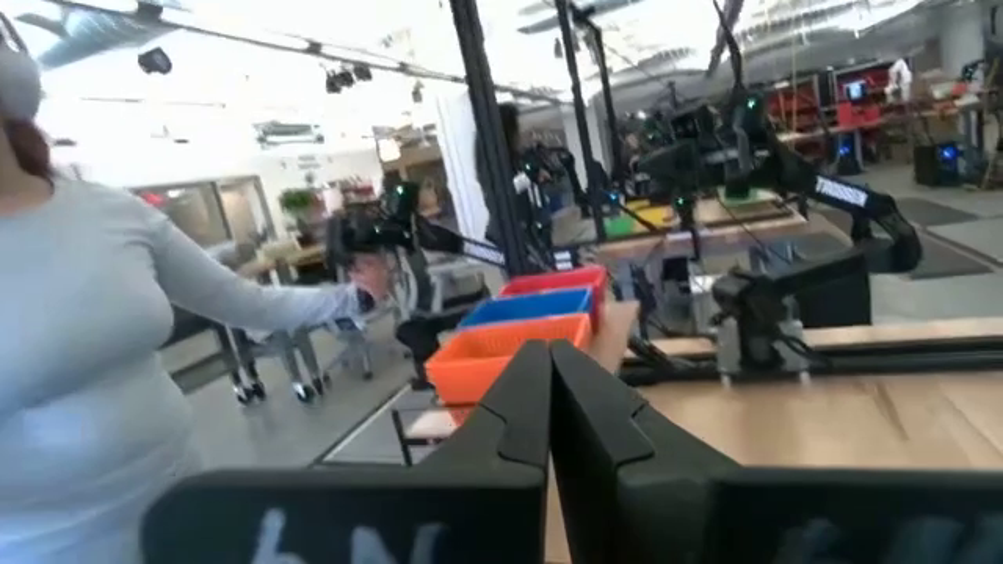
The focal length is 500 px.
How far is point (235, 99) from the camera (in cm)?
426.8
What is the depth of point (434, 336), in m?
0.989
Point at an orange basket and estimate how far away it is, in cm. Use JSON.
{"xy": [467, 362], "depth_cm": 48.6}
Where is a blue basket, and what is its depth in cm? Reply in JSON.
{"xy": [506, 307], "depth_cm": 69.7}
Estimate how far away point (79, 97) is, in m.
3.666
